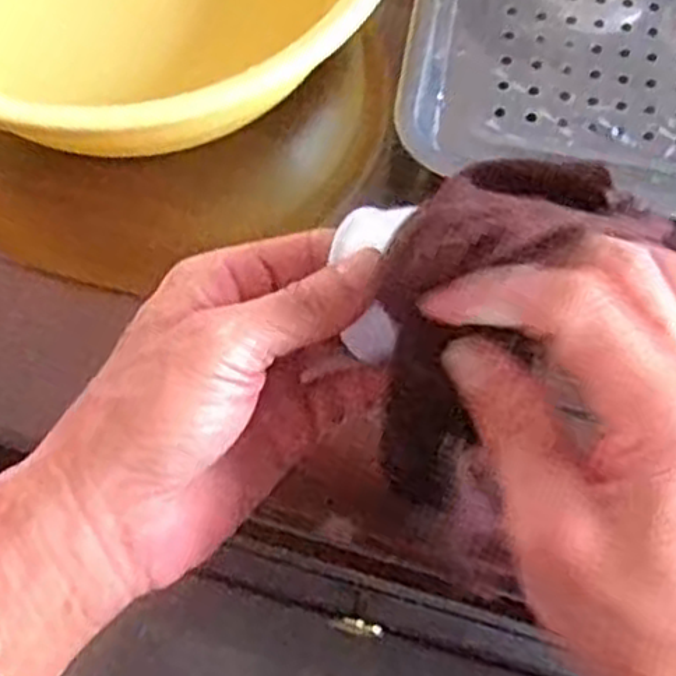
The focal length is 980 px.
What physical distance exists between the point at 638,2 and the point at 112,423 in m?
0.391

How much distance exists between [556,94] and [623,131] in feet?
0.127

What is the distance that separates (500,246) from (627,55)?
0.289 metres

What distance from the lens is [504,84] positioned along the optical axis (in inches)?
19.77

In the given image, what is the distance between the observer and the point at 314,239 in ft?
1.115

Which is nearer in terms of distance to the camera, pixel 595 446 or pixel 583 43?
pixel 595 446

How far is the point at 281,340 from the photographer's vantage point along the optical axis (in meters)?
0.307

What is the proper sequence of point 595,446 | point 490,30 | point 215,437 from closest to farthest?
point 595,446 < point 215,437 < point 490,30

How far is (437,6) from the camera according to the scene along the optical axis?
19.75 inches

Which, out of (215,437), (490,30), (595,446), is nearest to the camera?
(595,446)

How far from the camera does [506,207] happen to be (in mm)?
286

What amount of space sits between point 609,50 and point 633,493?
1.058 feet

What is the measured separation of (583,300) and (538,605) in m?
0.085

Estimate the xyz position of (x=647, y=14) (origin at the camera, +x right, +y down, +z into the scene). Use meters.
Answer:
(0.169, -0.177, 0.524)

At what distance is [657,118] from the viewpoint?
0.500 meters

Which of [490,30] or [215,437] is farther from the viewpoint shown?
[490,30]

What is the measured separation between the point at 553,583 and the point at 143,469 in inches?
4.71

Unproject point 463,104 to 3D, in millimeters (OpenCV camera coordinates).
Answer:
(64, -121, 495)

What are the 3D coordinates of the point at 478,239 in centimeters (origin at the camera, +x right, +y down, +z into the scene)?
(3.9, -2.8, 27.7)

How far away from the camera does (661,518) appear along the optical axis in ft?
0.856

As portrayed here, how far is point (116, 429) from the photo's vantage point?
0.292m

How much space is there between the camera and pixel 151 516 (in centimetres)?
30.2

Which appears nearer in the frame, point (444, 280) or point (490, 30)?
point (444, 280)
